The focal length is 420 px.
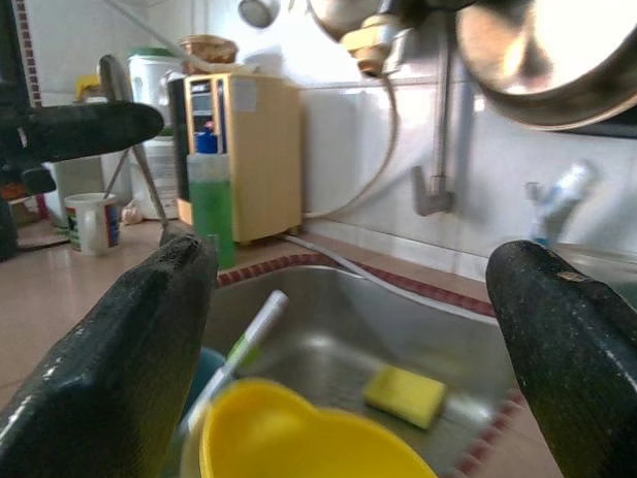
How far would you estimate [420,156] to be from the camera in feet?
2.042

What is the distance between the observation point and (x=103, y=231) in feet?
2.232

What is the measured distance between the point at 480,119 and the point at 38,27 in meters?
1.010

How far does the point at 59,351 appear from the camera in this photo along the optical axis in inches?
2.31

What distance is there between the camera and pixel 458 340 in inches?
20.65

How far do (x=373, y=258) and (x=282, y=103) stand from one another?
0.992 feet

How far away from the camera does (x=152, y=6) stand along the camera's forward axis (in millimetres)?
1094

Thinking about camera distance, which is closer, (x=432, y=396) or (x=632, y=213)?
(x=632, y=213)

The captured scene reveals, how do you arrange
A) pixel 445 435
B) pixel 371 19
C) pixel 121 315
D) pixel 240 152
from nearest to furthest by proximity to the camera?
pixel 121 315 → pixel 371 19 → pixel 445 435 → pixel 240 152

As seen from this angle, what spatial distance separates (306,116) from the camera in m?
0.772

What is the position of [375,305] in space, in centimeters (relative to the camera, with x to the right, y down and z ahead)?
(8.3, 9.7, 61.4)

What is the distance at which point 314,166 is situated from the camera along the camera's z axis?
2.555 feet

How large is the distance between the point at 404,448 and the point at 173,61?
87.2cm

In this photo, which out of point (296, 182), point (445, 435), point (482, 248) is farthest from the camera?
point (296, 182)

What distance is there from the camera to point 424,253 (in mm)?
649

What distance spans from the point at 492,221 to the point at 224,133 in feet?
1.377

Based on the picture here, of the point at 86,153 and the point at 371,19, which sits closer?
the point at 86,153

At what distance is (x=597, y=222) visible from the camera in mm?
478

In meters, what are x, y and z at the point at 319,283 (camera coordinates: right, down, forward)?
(0.002, 0.071, 0.674)

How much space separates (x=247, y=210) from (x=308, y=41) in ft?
1.074

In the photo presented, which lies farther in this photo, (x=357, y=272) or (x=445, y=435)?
(x=357, y=272)

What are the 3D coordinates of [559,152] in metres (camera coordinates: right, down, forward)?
(0.288, -0.104, 0.494)

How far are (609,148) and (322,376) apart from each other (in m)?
0.477
